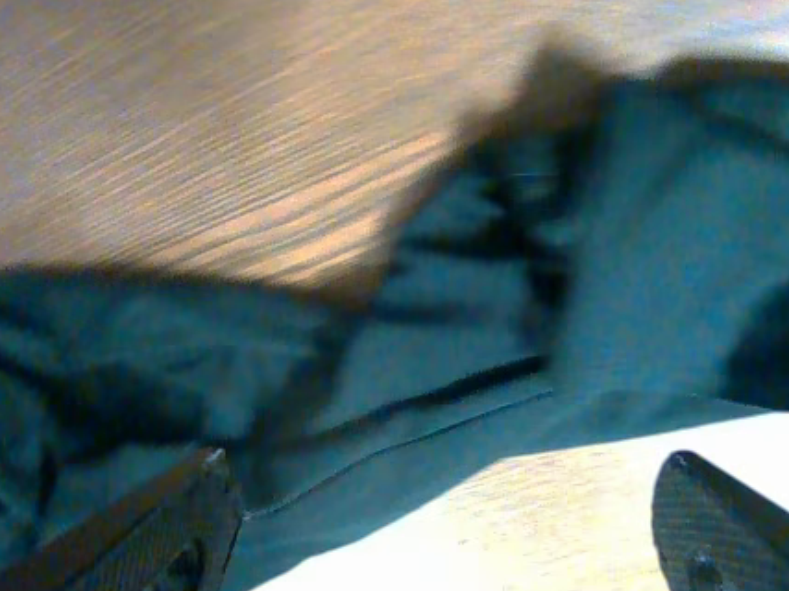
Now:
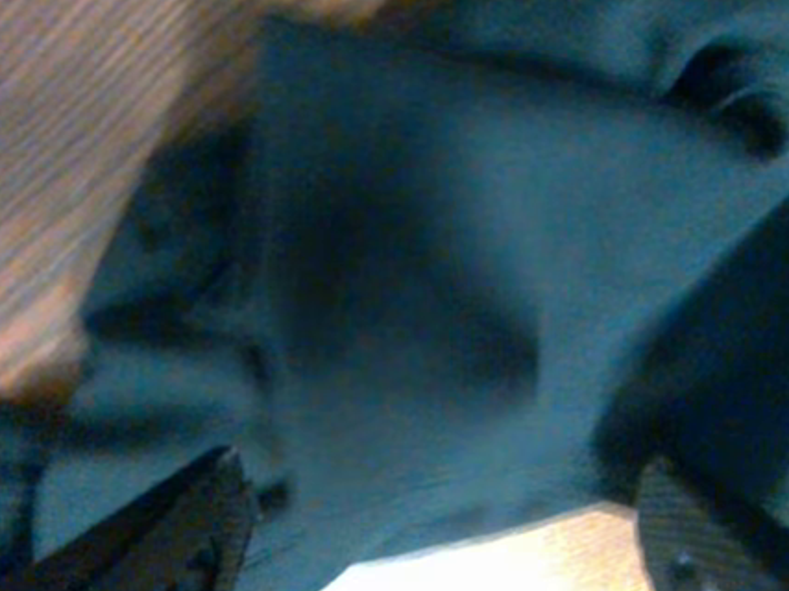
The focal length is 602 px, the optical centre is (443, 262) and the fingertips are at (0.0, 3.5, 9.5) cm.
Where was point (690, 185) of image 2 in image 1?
out of view
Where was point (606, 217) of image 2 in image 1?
[768, 219]
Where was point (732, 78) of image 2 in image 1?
out of view
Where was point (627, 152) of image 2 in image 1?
out of view
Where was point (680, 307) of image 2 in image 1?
out of view
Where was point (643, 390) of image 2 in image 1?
[763, 331]
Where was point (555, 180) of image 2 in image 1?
[746, 193]
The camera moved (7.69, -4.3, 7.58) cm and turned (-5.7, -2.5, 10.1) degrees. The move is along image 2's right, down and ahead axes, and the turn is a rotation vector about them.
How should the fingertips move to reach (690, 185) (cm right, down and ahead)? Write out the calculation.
Same point in image 1: out of view, so can't triangulate
Depth ≈ 10.6 cm
Right of the camera = (x - centre x) · depth / focal length = (690 - 443) · 10.6 / 602 = 4.3 cm
Down from the camera = (y - centre y) · depth / focal length = (185 - 262) · 10.6 / 602 = -1.4 cm
From the fingertips = (right, down, depth) - fingertips = (4.3, -1.4, 10.6) - (0.0, 3.5, 9.5) = (4.3, -4.9, 1.1) cm
If I closed now, would that point be between the fingertips? no
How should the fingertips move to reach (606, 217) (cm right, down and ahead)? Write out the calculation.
Same point in image 1: (768, 219)
Lens distortion: small
Without the rotation = (768, 219) rotated by (5.7, 2.5, -10.1) degrees = (790, 95)
Shift in x = 790 - 606 = 184 px
Pixels from centre = 790 - 443 = 347 px
Depth = (focal length · move right - pixels from centre · move ahead) / shift = (602 · 7.69 - 347 · 7.58) / 184 = (4629.38 - 2630.26) / 184 = 1999.12 / 184 = 10.9 cm
Right of the camera = (x - centre x) · depth / focal length = (606 - 443) · 10.9 / 602 = 3.0 cm
Down from the camera = (y - centre y) · depth / focal length = (217 - 262) · 10.9 / 602 = -0.8 cm
From the fingertips = (right, down, depth) - fingertips = (3.0, -0.8, 10.9) - (0.0, 3.5, 9.5) = (3.0, -4.3, 1.4) cm
If I closed now, would that point be between the fingertips? no
